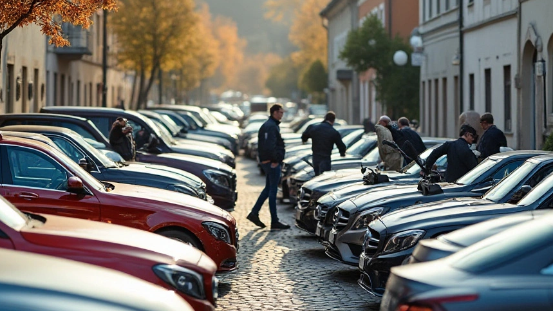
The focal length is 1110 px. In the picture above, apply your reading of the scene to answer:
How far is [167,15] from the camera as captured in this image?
57.6m

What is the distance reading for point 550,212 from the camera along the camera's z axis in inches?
274

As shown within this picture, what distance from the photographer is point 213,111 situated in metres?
61.8

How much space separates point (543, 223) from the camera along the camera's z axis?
21.6 feet

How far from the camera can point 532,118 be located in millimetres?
27141

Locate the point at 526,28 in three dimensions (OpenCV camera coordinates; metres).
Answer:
(6.03, -3.08, 26.88)

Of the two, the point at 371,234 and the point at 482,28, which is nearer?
the point at 371,234

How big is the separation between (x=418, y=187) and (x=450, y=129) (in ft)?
82.8

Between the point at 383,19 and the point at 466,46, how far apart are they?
70.8 feet

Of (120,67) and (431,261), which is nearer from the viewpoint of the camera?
(431,261)

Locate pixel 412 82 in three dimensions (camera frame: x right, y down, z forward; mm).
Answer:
(5586, -2977, 45467)

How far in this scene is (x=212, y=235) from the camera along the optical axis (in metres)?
10.8

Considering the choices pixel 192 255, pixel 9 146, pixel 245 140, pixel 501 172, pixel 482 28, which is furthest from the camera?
pixel 245 140

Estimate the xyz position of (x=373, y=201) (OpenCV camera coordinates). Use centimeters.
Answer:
(110, 52, 1265)

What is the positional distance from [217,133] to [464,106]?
312 inches

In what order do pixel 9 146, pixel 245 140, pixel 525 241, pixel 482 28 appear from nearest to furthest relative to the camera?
pixel 525 241, pixel 9 146, pixel 482 28, pixel 245 140

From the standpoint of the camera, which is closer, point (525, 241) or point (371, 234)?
point (525, 241)

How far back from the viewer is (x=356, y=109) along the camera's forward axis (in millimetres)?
67867

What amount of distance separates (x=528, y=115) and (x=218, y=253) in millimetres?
17840

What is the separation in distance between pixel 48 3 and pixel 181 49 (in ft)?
131

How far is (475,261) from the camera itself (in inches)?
251

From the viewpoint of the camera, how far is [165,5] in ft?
189

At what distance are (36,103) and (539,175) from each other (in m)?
29.9
